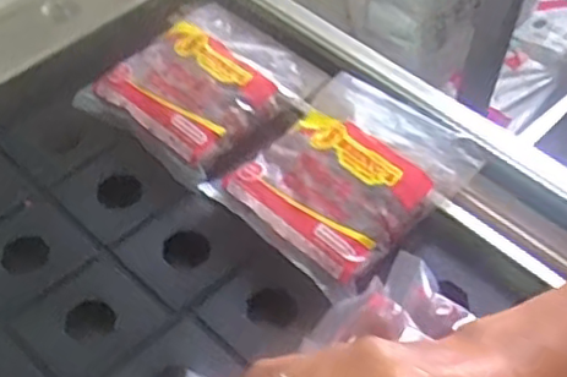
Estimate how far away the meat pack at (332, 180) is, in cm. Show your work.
Edges: (274, 246), (421, 113)
Actual size ≈ 15.3 cm
Apparent size = √((421 - 274)² + (246 - 113)²) = 198 px
Focal length ≈ 750 px
Depth = focal length · actual size / apparent size = 750 · 15.3 / 198 = 58.0 cm
